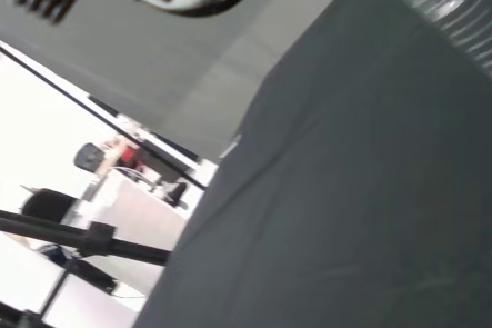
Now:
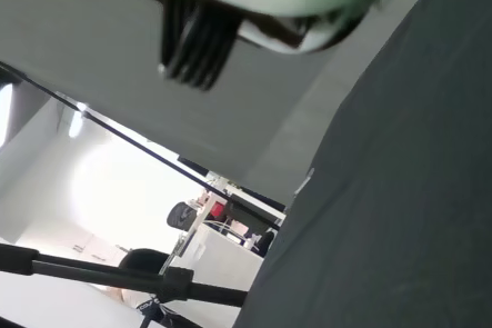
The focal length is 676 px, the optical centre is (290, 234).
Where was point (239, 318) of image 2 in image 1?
[162, 277]
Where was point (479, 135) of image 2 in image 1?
[406, 140]
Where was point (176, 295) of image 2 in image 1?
[97, 250]
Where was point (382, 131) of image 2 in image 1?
[313, 113]
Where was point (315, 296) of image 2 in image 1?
[245, 267]
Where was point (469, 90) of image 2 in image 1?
[398, 93]
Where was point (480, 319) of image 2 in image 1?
[400, 312]
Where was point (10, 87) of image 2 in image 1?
out of view
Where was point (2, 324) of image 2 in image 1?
out of view
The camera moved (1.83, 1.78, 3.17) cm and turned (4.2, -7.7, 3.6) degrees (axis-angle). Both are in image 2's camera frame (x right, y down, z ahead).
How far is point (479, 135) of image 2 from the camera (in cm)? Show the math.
Match in image 1: (406, 140)
Lens distortion: small
With the camera's turn undone = (406, 140) rotated by (-4.2, 7.7, -3.6) degrees = (496, 178)
Parallax in y = 178 - 135 = 43 px
Pixels from centre = 178 - 234 = -56 px
Depth = (focal length * move down - pixels from centre * move ahead) / parallax = (676 * 1.78 - (-56) * 3.17) / 43 = (1203.28 - (-177.52)) / 43 = 1380.8 / 43 = 32.1 cm
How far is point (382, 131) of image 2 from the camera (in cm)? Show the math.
Match in image 1: (313, 113)
Lens distortion: small
With the camera's turn undone = (313, 113) rotated by (-4.2, 7.7, -3.6) degrees = (398, 158)
Parallax in y = 158 - 131 = 27 px
Pixels from centre = 158 - 234 = -76 px
Depth = (focal length * move down - pixels from centre * move ahead) / parallax = (676 * 1.78 - (-76) * 3.17) / 27 = (1203.28 - (-240.92)) / 27 = 1444.2 / 27 = 53.5 cm
